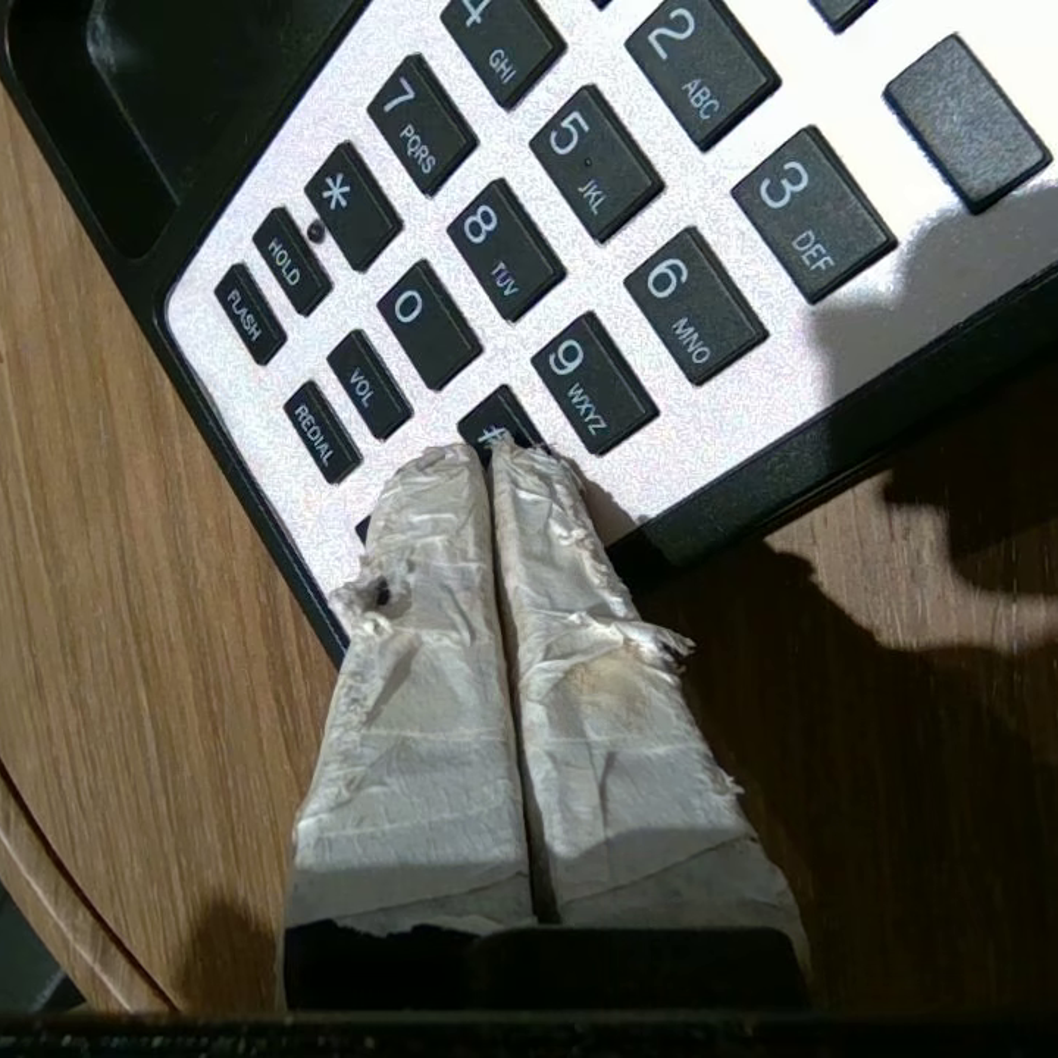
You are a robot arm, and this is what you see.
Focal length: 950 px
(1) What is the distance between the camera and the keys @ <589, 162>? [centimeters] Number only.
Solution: 10.7
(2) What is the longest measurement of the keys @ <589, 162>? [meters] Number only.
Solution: 0.015
